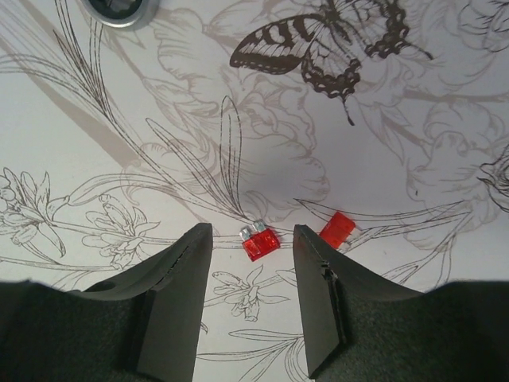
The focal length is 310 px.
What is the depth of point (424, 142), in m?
0.15
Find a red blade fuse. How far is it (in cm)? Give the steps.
Pixel: (260, 240)
Endpoints: (243, 247), (273, 231)
Size in the image = √((273 - 243)² + (247 - 231)²) = 34 px
Physical size ≈ 1.9 cm
Depth = focal length × physical size / size in the image = 310 × 1.9 / 34 = 17.3 cm
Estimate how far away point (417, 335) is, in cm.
4.3
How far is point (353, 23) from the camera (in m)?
0.14
